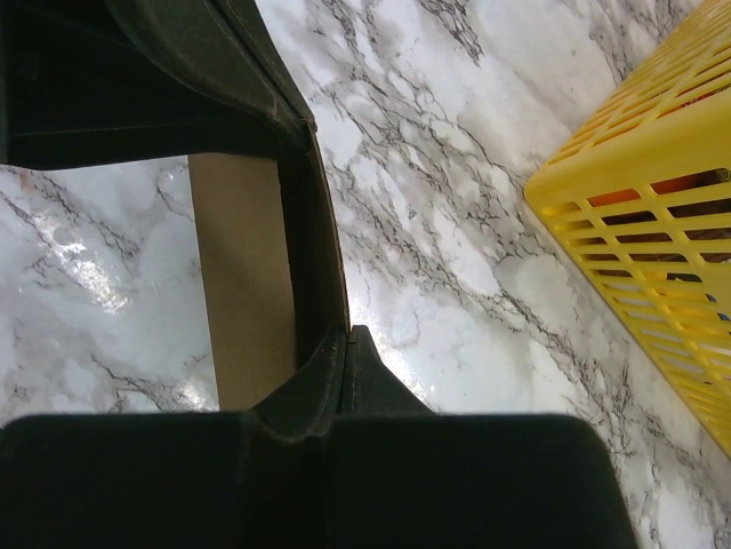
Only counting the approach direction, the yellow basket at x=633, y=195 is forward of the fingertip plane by 9.9 cm.
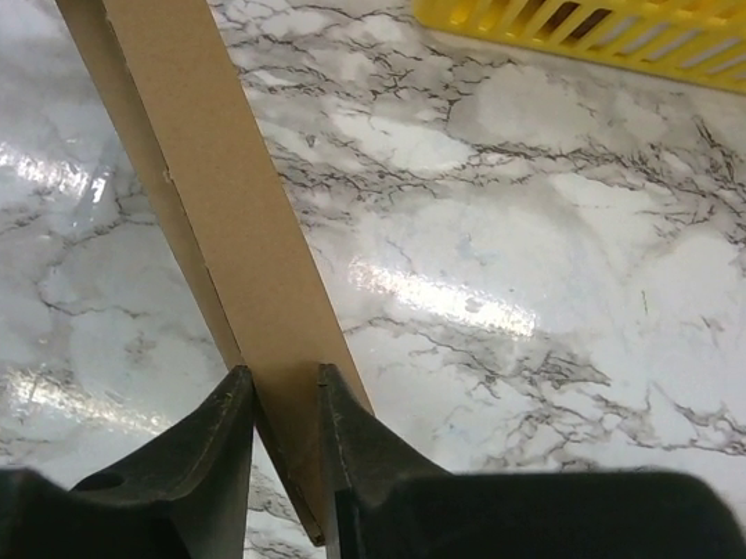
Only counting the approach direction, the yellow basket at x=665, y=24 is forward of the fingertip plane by 16.7 cm.
